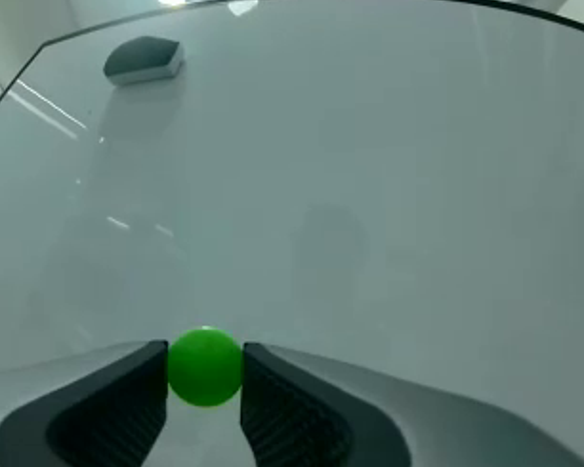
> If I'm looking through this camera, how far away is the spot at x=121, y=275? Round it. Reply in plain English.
In camera coordinates, the spot at x=121, y=275 has a depth of 23 centimeters.
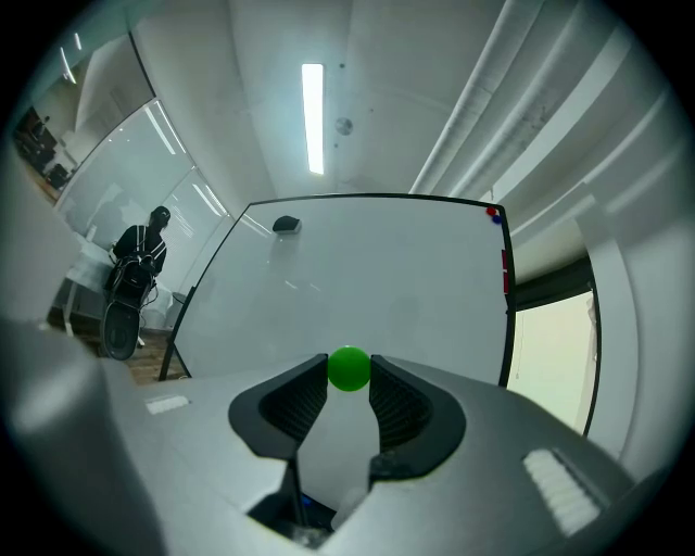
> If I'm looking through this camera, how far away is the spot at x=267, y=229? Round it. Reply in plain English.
In camera coordinates, the spot at x=267, y=229 has a depth of 66 centimeters.
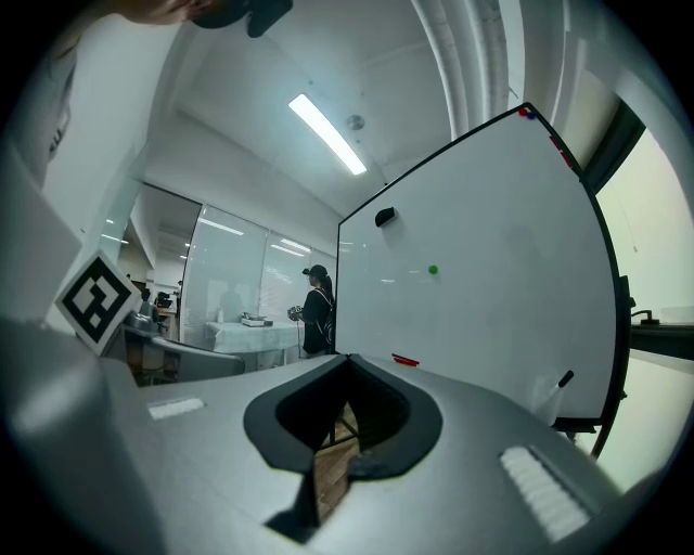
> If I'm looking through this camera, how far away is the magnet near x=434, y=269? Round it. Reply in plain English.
In camera coordinates, the magnet near x=434, y=269 has a depth of 53 centimeters.
